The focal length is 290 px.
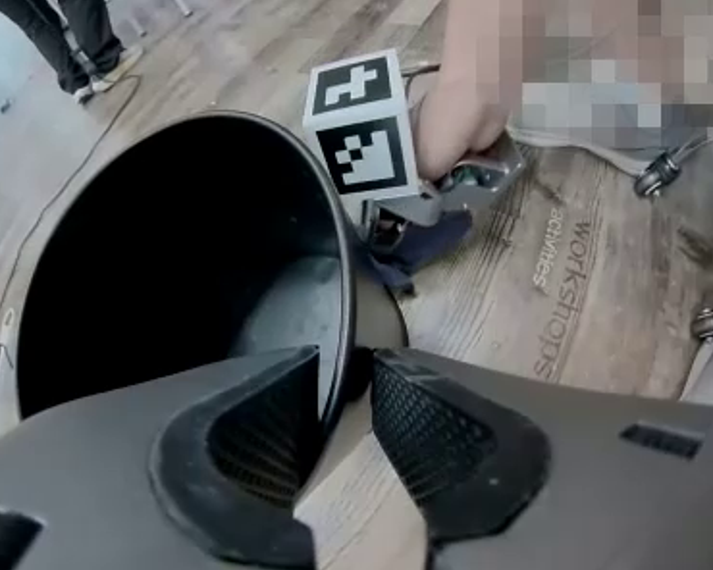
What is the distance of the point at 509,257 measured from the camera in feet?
1.090

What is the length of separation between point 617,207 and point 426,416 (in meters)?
0.415

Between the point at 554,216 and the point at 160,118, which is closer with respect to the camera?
the point at 554,216

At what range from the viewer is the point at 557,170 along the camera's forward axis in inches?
13.25

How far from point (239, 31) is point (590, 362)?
109.5 cm

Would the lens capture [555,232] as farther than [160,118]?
No

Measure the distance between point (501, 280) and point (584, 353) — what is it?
128 millimetres

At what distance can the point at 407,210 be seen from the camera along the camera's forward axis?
0.208 m

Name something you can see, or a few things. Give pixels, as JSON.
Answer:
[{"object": "cloth", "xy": [403, 249]}]

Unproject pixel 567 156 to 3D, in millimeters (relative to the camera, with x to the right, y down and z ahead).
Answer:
(306, -165, 336)

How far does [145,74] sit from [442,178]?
1134mm

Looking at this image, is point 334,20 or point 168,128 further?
point 334,20

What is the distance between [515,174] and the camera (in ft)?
0.668

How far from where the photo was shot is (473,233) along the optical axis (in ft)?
1.139

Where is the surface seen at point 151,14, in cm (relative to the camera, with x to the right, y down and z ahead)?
(-120.2, -146.4, 96.4)

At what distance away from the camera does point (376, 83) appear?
0.484 ft

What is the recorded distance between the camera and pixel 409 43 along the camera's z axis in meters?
0.449

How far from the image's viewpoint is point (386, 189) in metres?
0.188
